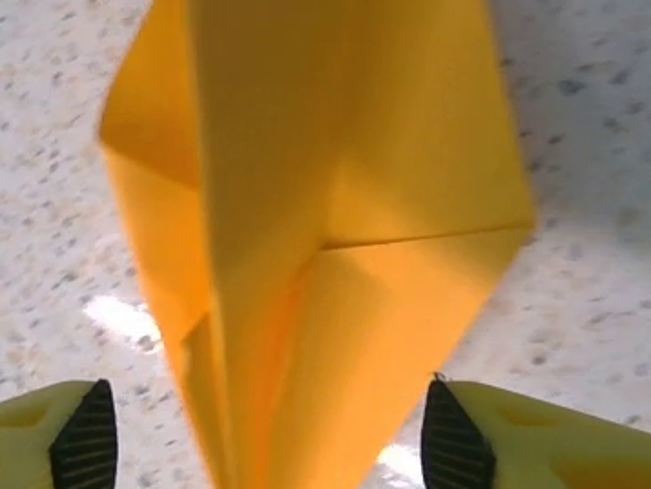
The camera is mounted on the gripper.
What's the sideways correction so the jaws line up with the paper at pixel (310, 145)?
Right by 0.9 cm.
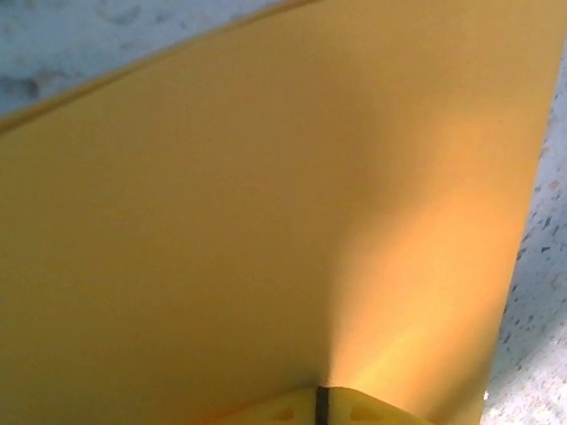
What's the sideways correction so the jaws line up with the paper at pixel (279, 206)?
Left by 0.6 cm.
